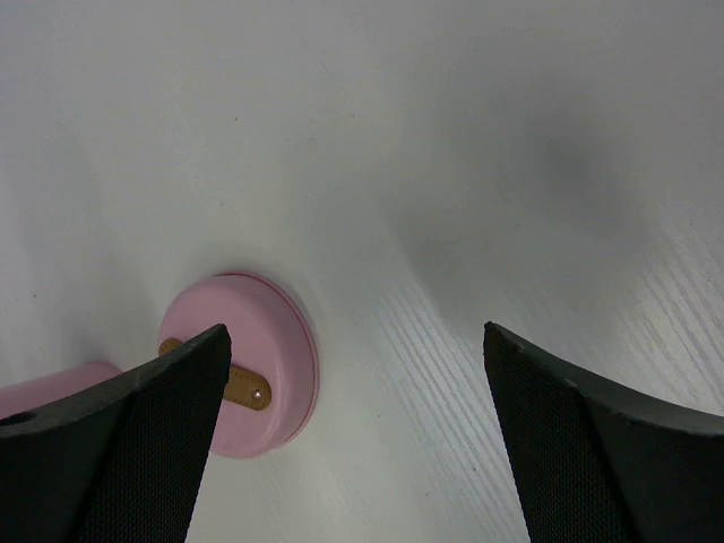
[request] If I'm looking through this camera, how far away is pixel (138,346)?
(a) 310 mm
(b) 184 mm
[reply] (a) 310 mm
[request] Estimate the distance between the camera and pixel (290,304).
(a) 130 mm
(b) 873 mm
(c) 462 mm
(d) 245 mm
[reply] (d) 245 mm
[request] Which is nearer to us in this shot, pixel (354,215) or pixel (177,94)?
(a) pixel (177,94)
(b) pixel (354,215)
[reply] (b) pixel (354,215)
[request] what's the real distance pixel (322,516) to pixel (535,243)
(a) 46 mm
(b) 189 mm
(c) 93 mm
[reply] (b) 189 mm
[request] Give the depth of pixel (535,243) relative to the camera.
(a) 187 mm
(b) 94 mm
(c) 370 mm
(d) 48 mm
[reply] (a) 187 mm
[request] Please tell me the depth of pixel (386,432) as seen from the camera.
(a) 475 mm
(b) 227 mm
(c) 108 mm
(d) 996 mm
[reply] (b) 227 mm
